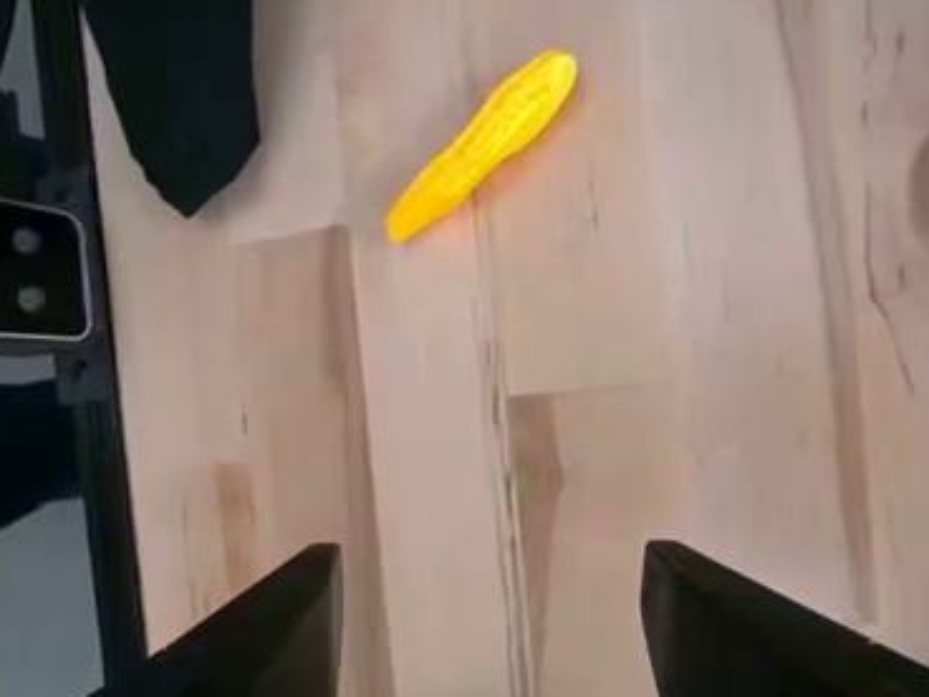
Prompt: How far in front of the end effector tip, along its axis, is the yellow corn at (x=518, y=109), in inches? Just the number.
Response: 5

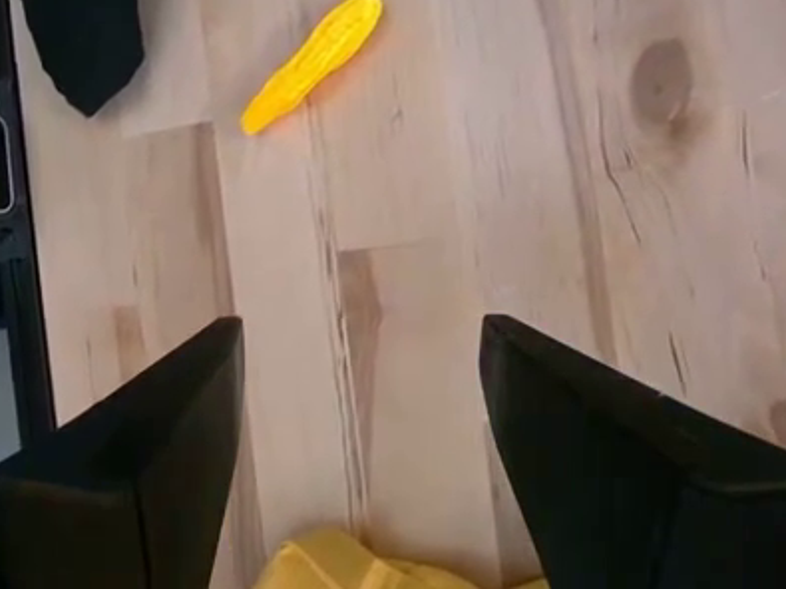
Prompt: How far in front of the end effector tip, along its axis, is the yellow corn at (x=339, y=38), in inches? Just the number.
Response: 5

